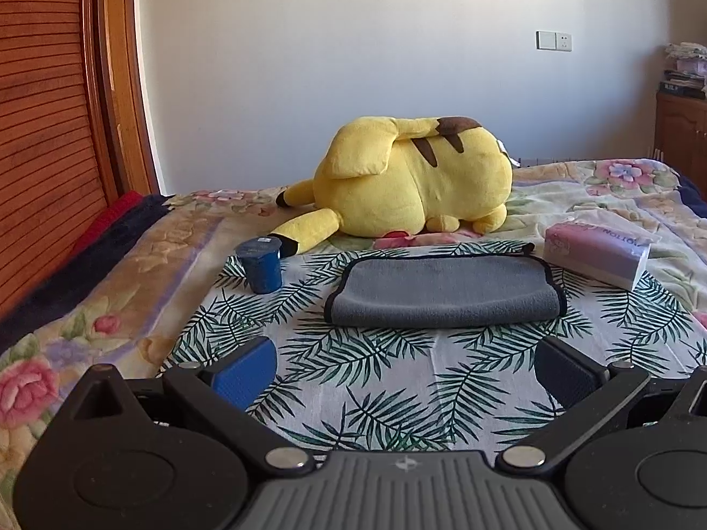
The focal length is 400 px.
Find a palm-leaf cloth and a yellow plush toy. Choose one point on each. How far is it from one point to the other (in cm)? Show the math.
Palm-leaf cloth: at (404, 386), depth ~ 38.9 cm
Yellow plush toy: at (410, 183), depth ~ 74.6 cm
Gap in the image plane ~ 25.9 cm
Depth gap = 74.6 - 38.9 = 35.7 cm
Total distance = sqrt(gap in the image plane**2 + depth gap**2) = sqrt(25.9**2 + 35.7**2) = 44.1 cm
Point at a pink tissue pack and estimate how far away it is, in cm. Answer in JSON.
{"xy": [598, 247], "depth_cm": 53.8}
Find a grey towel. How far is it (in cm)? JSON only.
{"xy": [443, 291], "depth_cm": 53.3}
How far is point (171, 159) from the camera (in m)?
1.724
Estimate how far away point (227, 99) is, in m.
1.623
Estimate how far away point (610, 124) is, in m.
1.733
